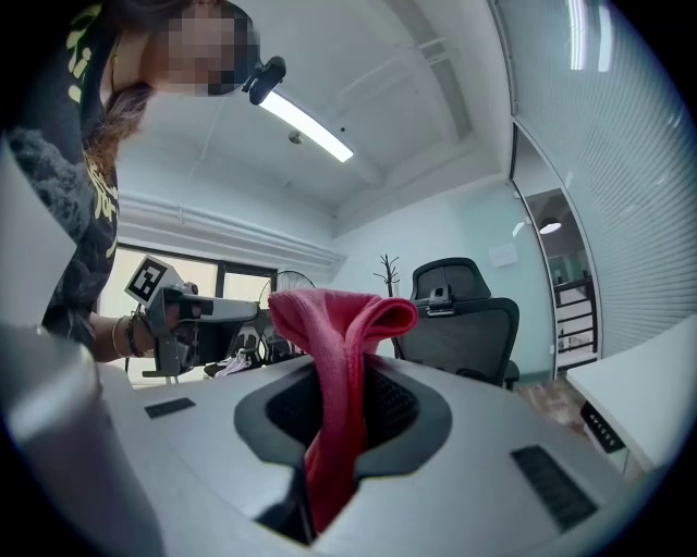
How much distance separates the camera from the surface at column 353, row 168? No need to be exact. Roughly 2.37 metres
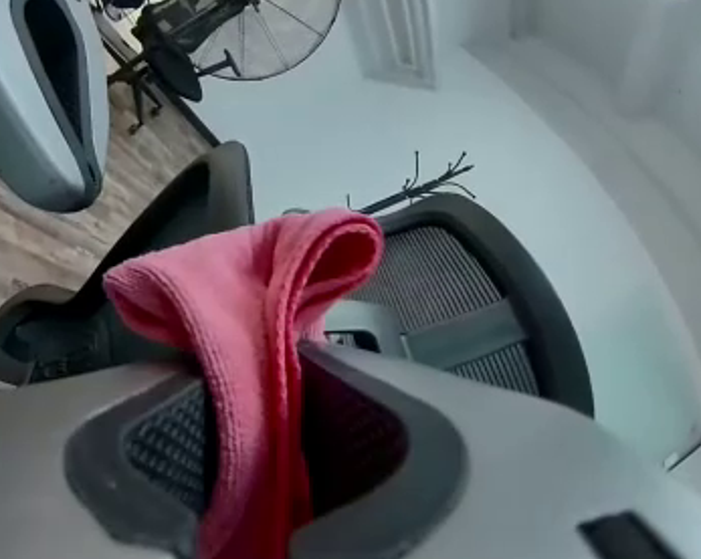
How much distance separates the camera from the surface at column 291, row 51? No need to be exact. Roughly 1.02 metres
